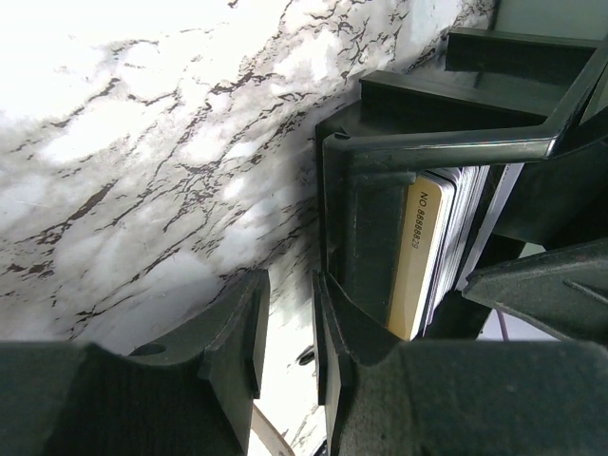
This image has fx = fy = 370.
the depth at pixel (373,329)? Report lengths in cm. 8.8 cm
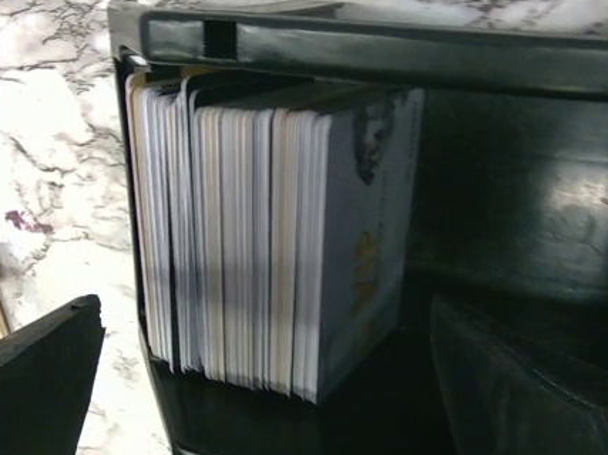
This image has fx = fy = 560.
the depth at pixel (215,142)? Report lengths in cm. 13.8 cm
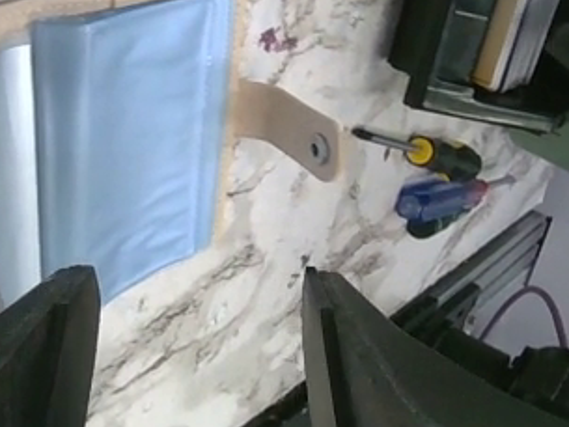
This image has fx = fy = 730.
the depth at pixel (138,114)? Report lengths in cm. 20.8 cm
